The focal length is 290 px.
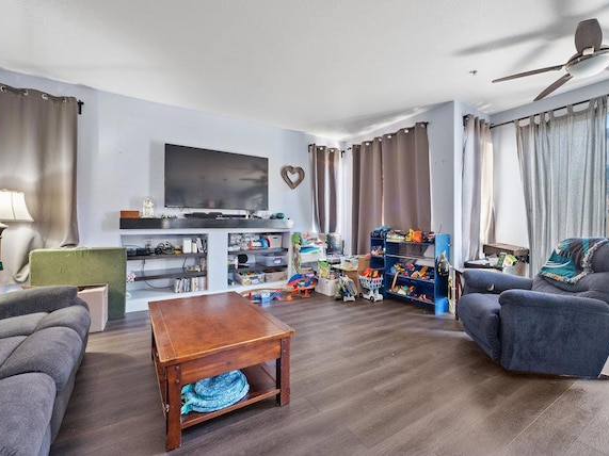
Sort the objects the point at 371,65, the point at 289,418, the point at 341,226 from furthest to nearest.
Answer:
the point at 341,226, the point at 371,65, the point at 289,418

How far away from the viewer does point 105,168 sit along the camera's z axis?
11.4 feet

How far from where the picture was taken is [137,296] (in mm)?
3469

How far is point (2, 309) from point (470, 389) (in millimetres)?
3044

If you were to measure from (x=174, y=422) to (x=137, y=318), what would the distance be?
218cm

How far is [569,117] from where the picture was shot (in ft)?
10.00

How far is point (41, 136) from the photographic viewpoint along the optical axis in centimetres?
311

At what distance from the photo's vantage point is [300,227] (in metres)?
4.87

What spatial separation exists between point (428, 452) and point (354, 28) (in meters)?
2.73

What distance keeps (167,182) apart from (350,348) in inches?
117

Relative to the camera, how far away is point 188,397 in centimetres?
152

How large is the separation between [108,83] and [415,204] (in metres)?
3.92

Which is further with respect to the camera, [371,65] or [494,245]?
[494,245]

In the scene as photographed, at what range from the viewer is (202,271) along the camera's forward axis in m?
3.87

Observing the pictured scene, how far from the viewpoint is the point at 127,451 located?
1342 millimetres

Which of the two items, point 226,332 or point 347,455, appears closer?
point 347,455

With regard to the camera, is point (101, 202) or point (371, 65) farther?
point (101, 202)

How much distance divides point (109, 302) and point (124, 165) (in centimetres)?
161

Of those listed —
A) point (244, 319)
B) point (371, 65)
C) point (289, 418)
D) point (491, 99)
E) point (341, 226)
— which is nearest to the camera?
point (289, 418)

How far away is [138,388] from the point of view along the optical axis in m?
1.85

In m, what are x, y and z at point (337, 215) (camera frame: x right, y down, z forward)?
(0.60, -0.22, 5.10)

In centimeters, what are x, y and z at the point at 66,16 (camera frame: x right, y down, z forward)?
(-172, -153, 215)

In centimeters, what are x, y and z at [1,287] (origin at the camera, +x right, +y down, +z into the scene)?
(-305, 60, 302)
